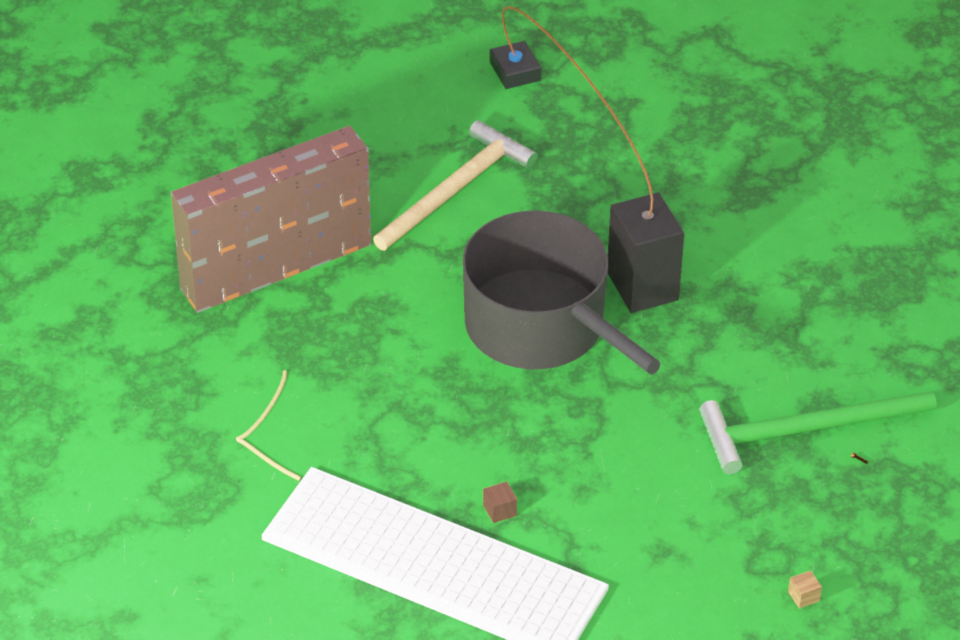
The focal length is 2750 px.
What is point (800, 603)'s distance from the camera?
3500 mm

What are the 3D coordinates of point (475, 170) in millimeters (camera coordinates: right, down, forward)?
(-7, -219, 4041)

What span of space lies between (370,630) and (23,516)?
49.5cm

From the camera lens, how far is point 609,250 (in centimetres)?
388.4

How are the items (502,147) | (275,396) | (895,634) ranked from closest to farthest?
1. (895,634)
2. (275,396)
3. (502,147)

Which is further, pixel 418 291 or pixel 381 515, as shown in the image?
pixel 418 291

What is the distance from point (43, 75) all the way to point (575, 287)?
3.025ft

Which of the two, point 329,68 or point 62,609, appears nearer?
point 62,609

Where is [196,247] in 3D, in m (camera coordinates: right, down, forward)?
(-0.389, -0.099, 3.775)

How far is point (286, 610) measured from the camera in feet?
11.478

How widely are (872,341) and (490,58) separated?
0.789 m

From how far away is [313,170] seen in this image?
379.5cm

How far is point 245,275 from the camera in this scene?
3.863 metres

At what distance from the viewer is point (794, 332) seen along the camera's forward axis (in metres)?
3.845

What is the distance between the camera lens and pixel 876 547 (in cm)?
357.7

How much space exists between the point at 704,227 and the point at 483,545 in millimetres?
689

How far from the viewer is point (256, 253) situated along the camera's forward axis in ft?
12.615
